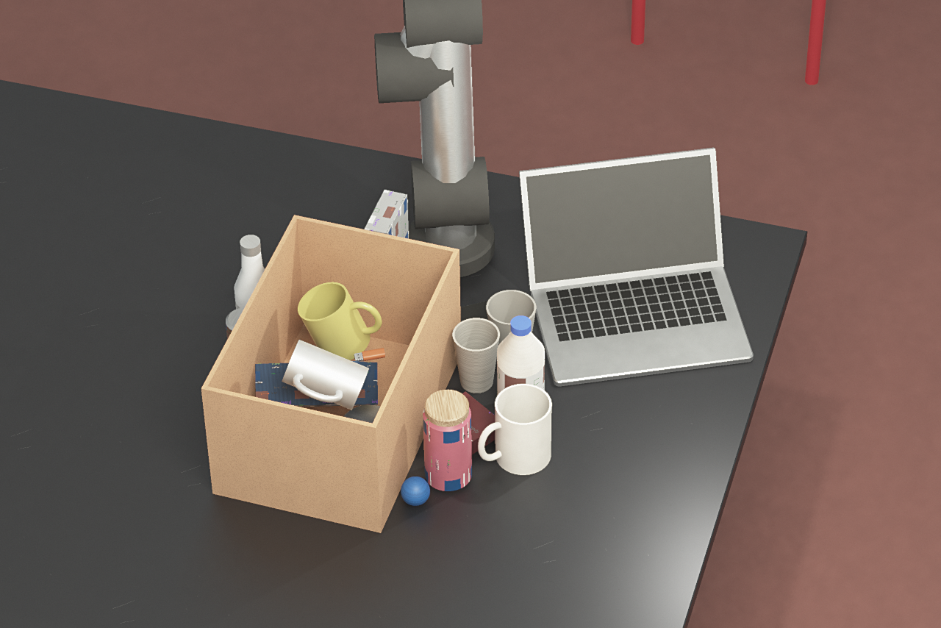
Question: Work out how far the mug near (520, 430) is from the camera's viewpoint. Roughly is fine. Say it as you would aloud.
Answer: fourteen feet

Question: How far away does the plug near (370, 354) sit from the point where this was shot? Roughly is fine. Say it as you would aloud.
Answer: fourteen feet

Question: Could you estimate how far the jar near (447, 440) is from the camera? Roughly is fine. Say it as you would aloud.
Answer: thirteen feet

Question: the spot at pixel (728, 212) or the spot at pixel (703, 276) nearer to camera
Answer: the spot at pixel (703, 276)

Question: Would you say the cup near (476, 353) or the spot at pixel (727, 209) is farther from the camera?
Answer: the spot at pixel (727, 209)

